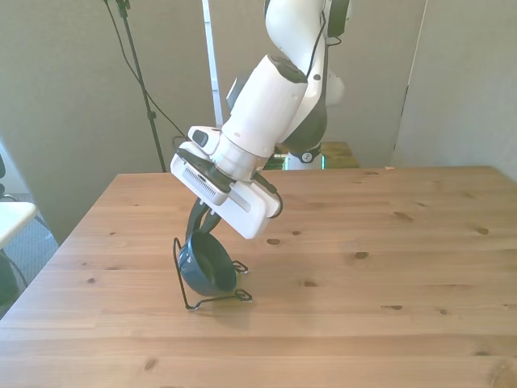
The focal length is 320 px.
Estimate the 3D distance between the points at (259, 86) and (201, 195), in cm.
20.4
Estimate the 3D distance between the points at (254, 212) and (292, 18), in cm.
38.2
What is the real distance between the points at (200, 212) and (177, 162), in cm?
9.5
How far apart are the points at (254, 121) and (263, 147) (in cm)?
4.3
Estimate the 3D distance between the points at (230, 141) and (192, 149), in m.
0.09
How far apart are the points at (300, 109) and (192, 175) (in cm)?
21.1
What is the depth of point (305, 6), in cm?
59.9
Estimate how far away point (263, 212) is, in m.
0.48
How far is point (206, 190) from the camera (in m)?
0.52
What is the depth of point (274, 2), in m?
0.61
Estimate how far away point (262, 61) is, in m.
0.44
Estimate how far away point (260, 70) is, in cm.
43.0
